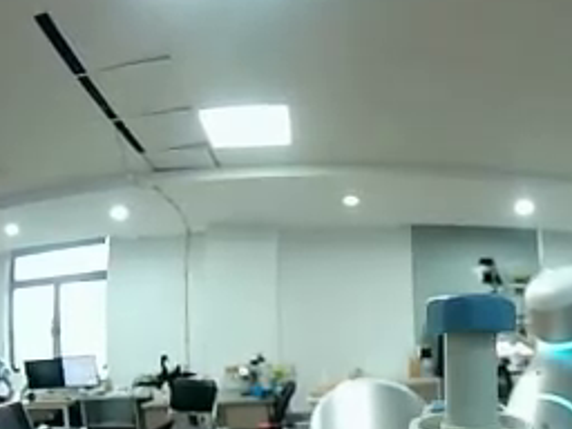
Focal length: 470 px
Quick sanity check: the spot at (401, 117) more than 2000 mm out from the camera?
Yes
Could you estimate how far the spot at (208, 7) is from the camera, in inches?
81.8 in
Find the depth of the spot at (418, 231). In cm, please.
547.6 cm
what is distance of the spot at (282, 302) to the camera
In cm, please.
525.1 cm
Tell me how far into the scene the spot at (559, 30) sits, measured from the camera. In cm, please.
197.6 cm
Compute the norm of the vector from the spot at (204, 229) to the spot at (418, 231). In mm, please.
2527 mm
